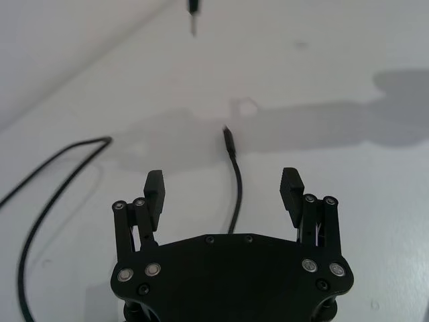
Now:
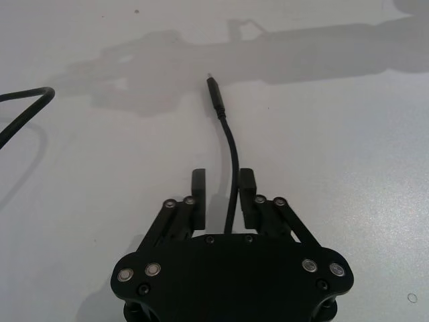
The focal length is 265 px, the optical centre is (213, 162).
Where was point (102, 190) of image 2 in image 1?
hidden
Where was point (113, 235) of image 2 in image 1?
hidden
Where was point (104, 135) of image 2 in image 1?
hidden
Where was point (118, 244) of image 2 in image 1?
hidden
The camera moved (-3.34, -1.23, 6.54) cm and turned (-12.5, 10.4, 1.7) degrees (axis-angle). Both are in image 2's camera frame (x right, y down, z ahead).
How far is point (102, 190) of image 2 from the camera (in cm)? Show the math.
Same point in image 1: hidden, so can't triangulate
Depth ≈ 22.0 cm
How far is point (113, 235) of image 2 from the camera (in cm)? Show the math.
Same point in image 1: hidden, so can't triangulate
Depth ≈ 20.1 cm
